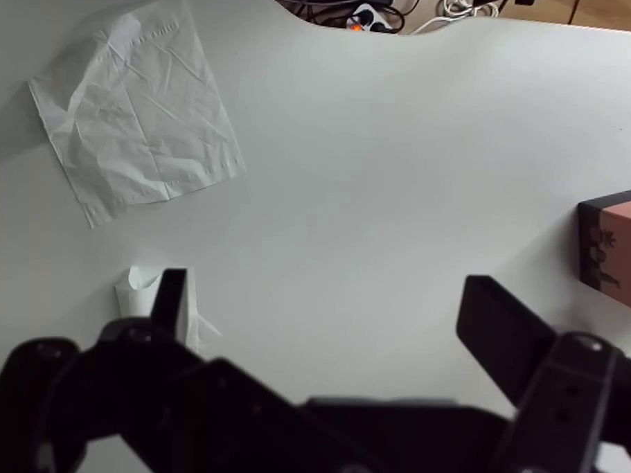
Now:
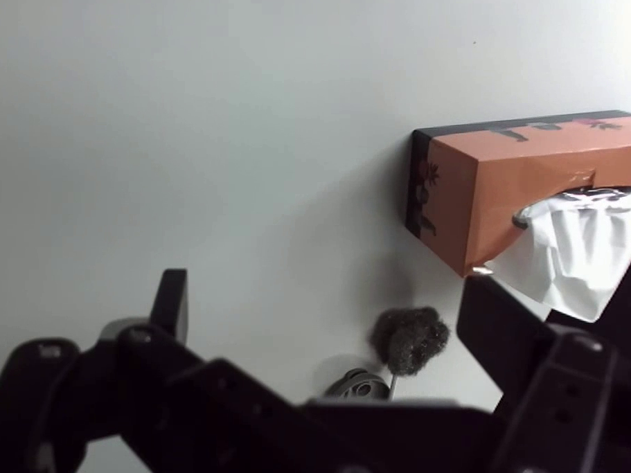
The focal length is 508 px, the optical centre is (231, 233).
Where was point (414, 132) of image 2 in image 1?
[579, 205]
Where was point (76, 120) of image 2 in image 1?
[313, 234]
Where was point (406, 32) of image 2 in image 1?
[564, 131]
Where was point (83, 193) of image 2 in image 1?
[317, 288]
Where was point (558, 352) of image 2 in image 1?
on the gripper
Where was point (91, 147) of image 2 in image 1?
[323, 253]
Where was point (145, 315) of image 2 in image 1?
[366, 380]
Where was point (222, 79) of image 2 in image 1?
[421, 188]
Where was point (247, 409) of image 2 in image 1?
on the gripper
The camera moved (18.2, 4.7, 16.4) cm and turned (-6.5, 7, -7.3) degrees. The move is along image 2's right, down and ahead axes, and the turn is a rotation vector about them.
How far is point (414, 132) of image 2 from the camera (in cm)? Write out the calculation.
Match in image 1: (579, 205)
Lens distortion: small
Corrected for the turn = (579, 205) rotated by (6.5, -7, 7.3) degrees = (501, 189)
Shift in x = 501 - 414 = 87 px
Pixels from centre = 501 - 231 = 270 px
Depth = (focal length * move right - pixels from centre * move ahead) / shift = (508 * 18.2 - 270 * 16.4) / 87 = (9245.6 - 4428) / 87 = 4817.6 / 87 = 55.4 cm
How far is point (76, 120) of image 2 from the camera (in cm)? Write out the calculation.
Match in image 1: (313, 234)
Lens distortion: small
Corrected for the turn = (313, 234) rotated by (6.5, -7, 7.3) degrees = (253, 183)
Shift in x = 253 - 76 = 177 px
Pixels from centre = 253 - 231 = 22 px
Depth = (focal length * move right - pixels from centre * move ahead) / shift = (508 * 18.2 - 22 * 16.4) / 177 = (9245.6 - 360.8) / 177 = 8884.8 / 177 = 50.2 cm
